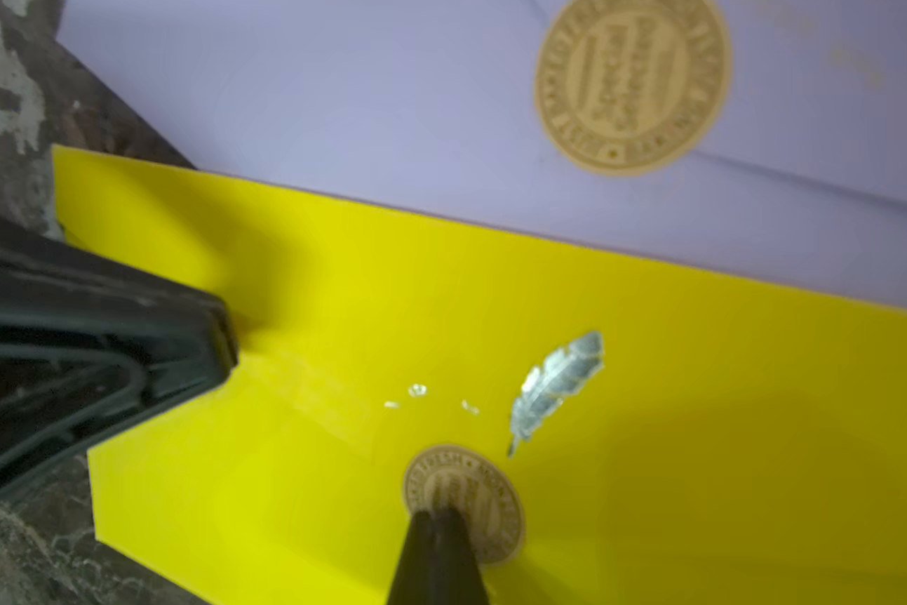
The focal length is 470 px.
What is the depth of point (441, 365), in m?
0.090
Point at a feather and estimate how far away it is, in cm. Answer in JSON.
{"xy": [554, 384], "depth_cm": 8.3}
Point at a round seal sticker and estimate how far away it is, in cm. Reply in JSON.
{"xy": [494, 489], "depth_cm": 9.0}
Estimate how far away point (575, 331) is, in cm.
8.1
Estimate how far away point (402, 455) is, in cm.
9.6
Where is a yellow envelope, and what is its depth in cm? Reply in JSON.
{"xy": [710, 466], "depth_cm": 7.8}
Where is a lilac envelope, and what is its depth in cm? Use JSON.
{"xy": [310, 31], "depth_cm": 8.6}
